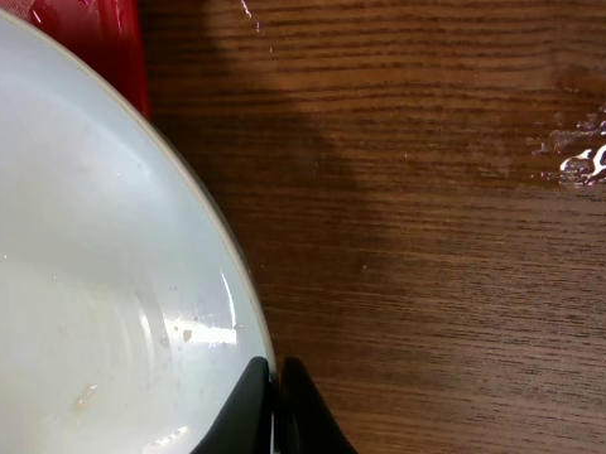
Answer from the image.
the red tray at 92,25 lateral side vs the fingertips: left
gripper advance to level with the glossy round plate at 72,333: 22 mm
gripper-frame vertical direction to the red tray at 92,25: up
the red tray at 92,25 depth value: 105 mm
